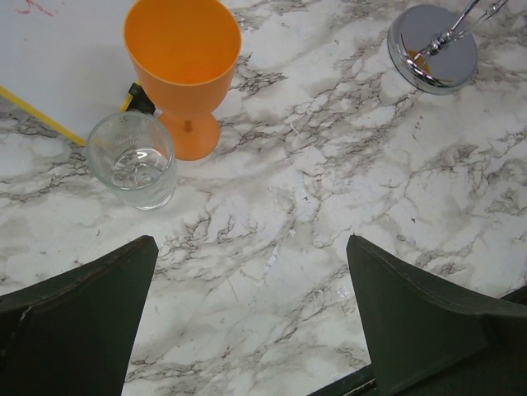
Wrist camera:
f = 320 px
**Question:** Hooking the orange goblet and towing it leftward across the picture would take it which way, toward the centre or away from the centre?
**Answer:** Away from the centre.

**Question:** If the orange goblet had been mistakenly moved to exactly where the marble is, which way would it need to go back in the image, left or right?
**Answer:** Left.

**Question:** If detections are sorted by top-left-origin y in descending order, which comes first, the orange goblet or the marble?
**Answer:** The marble.

**Question:** With the camera's leftward direction counted as positive, is the sideways correction the gripper needs to line up with the marble negative or positive?
**Answer:** Negative.

